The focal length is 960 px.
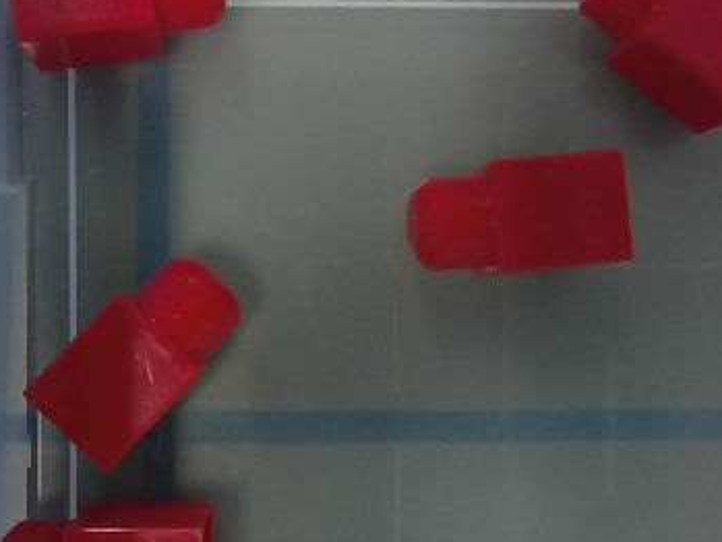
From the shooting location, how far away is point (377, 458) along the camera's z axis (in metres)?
0.290

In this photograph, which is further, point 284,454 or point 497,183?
point 284,454

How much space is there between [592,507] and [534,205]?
3.92 inches

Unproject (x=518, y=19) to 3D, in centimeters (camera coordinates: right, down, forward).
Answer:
(4.8, -7.7, 30.1)

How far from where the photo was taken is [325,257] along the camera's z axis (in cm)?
29.1

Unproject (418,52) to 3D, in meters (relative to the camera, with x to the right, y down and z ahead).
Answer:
(0.018, -0.067, 0.297)

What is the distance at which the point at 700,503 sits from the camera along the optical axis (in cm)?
30.1

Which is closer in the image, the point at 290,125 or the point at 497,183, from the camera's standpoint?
the point at 497,183

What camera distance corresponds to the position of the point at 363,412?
0.291 m

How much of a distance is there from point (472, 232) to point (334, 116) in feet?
0.201

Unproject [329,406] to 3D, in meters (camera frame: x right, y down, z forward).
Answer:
(-0.009, 0.041, 0.289)

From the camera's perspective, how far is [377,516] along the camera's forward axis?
29.0 centimetres

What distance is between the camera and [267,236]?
0.290 m

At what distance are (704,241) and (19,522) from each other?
8.67 inches

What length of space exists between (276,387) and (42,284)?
3.01 inches

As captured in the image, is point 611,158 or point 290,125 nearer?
point 611,158

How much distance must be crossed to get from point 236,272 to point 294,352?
0.099ft

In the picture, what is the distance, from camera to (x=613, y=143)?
11.92 inches

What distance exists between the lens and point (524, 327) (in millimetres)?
297

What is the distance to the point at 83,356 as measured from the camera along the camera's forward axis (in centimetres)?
24.7
